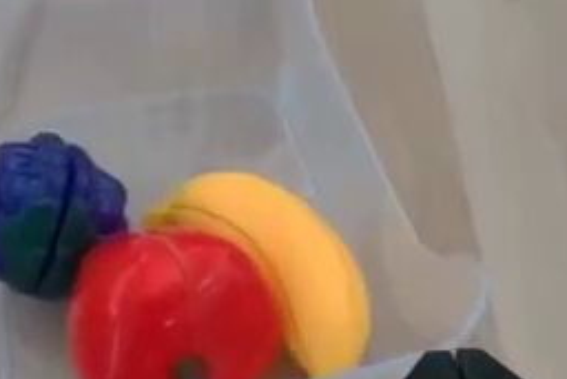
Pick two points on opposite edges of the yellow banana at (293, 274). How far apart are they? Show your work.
Actual size ~ 8.1 cm
Opposite edges: (194, 178), (366, 345)
Apparent size = sqrt((366 - 194)**2 + (345 - 178)**2) = 240 px
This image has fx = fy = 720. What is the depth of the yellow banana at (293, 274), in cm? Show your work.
Distance from the camera = focal length * actual size / apparent size = 720 * 8.1 / 240 = 24.3 cm
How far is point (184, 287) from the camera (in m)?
0.194
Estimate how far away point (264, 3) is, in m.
0.357
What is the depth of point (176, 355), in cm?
19.2
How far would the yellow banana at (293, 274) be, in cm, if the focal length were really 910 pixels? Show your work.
Distance from the camera = focal length * actual size / apparent size = 910 * 8.1 / 240 = 30.7 cm
